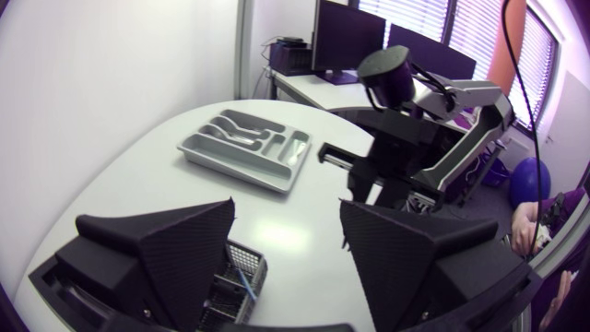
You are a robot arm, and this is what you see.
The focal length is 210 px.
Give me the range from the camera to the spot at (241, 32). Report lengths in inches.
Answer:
31.8 in
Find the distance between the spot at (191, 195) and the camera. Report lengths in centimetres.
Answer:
49.5 cm
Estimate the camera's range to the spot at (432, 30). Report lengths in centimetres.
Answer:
164.2 cm
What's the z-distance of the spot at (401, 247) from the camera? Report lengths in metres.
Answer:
0.051 m
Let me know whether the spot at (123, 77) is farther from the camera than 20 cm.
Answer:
yes
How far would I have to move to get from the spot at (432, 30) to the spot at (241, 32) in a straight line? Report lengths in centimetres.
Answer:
220.1 cm
